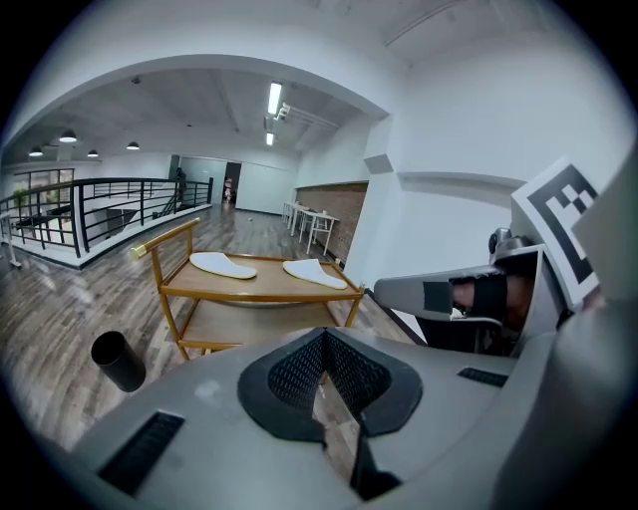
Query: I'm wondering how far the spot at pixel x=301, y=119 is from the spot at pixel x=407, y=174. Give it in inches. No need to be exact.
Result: 120 in
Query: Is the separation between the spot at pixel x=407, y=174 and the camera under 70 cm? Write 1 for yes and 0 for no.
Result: 0
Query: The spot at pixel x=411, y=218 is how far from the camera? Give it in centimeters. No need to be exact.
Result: 141 cm
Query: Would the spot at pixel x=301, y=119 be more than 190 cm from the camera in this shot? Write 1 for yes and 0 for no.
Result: 1
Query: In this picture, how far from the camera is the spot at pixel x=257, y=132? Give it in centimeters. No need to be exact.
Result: 451 cm
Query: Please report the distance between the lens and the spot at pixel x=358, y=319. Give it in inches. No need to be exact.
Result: 55 in
